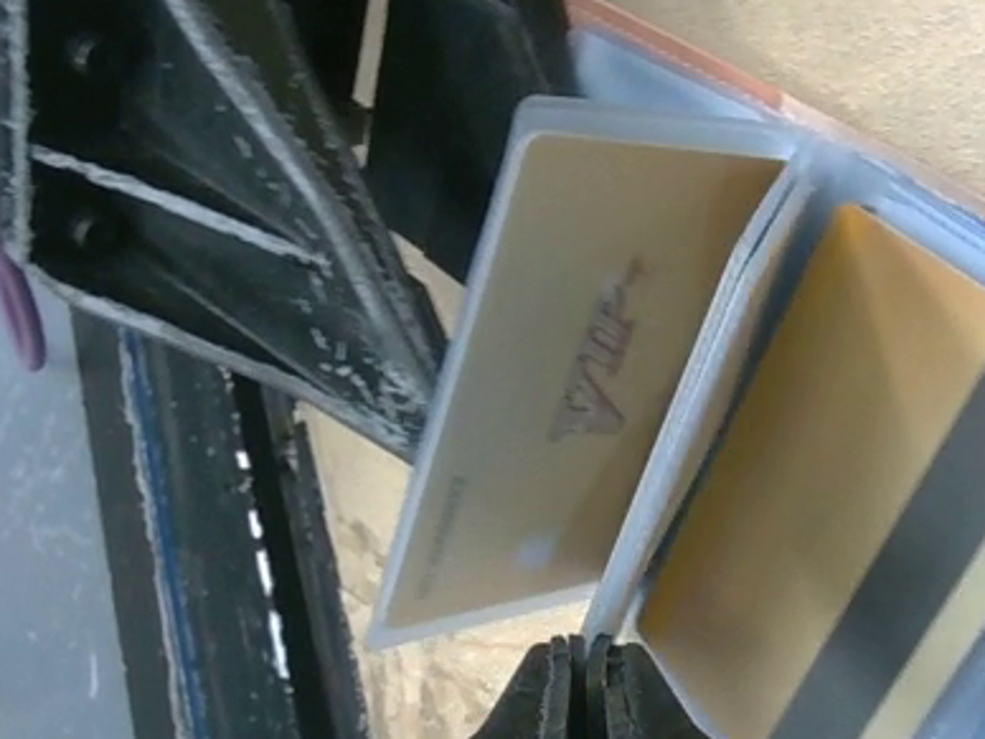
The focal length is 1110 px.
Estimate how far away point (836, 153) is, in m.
0.173
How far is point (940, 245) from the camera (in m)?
0.154
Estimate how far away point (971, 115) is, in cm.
16.1
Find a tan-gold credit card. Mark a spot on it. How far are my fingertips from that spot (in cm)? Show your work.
Where the fingertips would meet: at (588, 693), depth: about 14.6 cm
Tan-gold credit card: at (620, 217), depth: about 14.2 cm
Ahead = object depth - fingertip depth = 14.2 - 14.6 = -0.4 cm
Right of the fingertips: about 0.4 cm
Down from the fingertips: about -6.2 cm
Total distance = sqrt(ahead^2 + right^2 + down^2) = sqrt((-0.4)^2 + 0.4^2 + (-6.2)^2) = 6.2 cm
